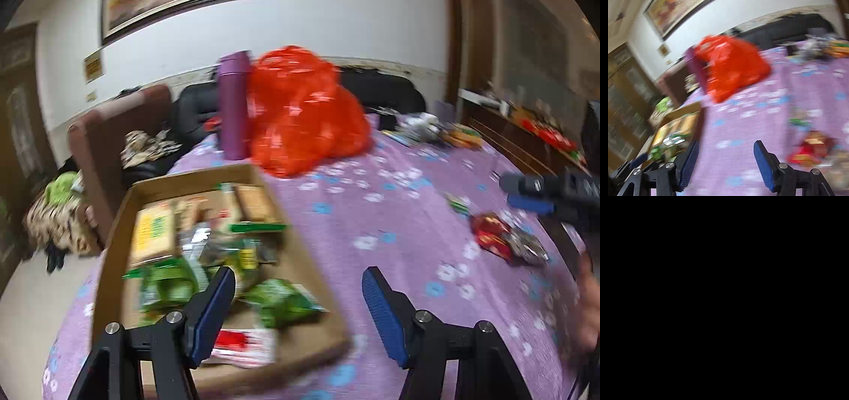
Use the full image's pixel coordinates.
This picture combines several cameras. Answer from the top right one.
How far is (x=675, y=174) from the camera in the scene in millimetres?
63

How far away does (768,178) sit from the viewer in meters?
0.064

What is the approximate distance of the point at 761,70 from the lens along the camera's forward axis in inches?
15.31

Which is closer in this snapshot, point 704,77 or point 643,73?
point 704,77

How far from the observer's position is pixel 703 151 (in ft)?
0.881

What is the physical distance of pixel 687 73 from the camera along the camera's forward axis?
158.2 cm

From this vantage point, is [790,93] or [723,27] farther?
[723,27]

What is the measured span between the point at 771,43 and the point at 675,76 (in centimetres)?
127.7

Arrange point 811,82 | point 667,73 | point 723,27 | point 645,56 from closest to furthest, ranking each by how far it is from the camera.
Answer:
point 811,82 → point 667,73 → point 723,27 → point 645,56

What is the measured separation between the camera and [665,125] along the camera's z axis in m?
0.373

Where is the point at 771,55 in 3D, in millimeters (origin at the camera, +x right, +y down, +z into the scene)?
(215, -217, 545)

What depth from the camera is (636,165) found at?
17.3cm

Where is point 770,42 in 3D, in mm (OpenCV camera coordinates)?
(507, -699, 1277)

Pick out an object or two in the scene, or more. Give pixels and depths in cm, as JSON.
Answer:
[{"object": "box", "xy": [681, 111], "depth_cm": 45.9}, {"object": "red packet", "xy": [810, 149], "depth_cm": 14.0}]

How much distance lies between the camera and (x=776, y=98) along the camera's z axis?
0.295 m

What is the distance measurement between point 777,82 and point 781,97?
7.7 centimetres

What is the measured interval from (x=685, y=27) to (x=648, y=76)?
6.670ft

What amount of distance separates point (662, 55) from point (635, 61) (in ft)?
3.863
